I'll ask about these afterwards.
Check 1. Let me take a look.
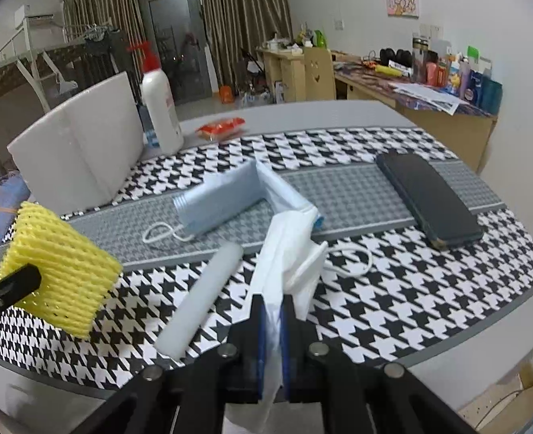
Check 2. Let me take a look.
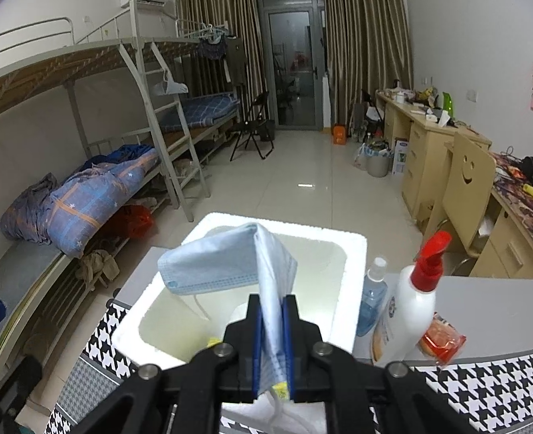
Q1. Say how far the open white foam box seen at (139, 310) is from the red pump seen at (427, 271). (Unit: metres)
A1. approx. 0.242 m

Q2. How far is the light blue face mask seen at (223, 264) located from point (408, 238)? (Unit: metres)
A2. approx. 1.703 m

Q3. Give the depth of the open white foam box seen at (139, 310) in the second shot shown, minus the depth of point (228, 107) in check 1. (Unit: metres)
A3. -2.801 m

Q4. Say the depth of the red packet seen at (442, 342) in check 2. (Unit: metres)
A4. approx. 0.233 m

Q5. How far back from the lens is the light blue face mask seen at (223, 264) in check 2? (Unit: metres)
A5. approx. 0.160 m

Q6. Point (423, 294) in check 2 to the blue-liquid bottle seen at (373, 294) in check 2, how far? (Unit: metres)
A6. approx. 0.085 m

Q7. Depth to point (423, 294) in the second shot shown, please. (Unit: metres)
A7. approx. 0.174 m

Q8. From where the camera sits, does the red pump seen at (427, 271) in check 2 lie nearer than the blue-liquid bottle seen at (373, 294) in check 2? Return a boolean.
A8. true

